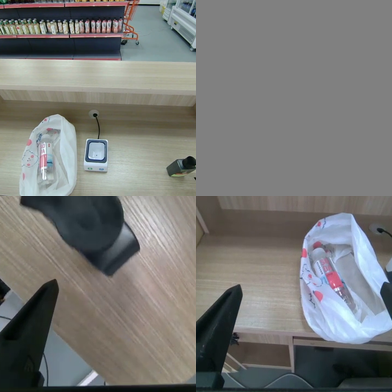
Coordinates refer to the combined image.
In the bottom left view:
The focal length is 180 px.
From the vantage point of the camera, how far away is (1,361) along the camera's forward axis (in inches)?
2.70

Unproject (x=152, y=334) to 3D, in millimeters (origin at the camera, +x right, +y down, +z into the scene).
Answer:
(79, 58, 249)

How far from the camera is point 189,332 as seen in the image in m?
0.25

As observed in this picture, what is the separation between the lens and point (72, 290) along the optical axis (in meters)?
0.23

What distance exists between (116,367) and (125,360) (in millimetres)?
17

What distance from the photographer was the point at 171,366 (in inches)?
10.38

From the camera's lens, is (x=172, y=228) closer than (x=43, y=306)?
No

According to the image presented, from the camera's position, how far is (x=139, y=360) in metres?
0.26

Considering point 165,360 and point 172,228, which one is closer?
point 172,228

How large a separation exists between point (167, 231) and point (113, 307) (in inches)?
4.64

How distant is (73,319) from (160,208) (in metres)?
0.18

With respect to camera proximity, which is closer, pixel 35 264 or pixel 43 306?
pixel 43 306

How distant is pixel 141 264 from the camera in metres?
0.22

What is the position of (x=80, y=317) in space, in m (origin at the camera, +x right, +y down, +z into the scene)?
(-0.023, 0.031, 0.241)

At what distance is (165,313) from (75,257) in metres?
0.14

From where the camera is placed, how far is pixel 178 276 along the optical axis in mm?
226

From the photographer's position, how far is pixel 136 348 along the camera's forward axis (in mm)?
256
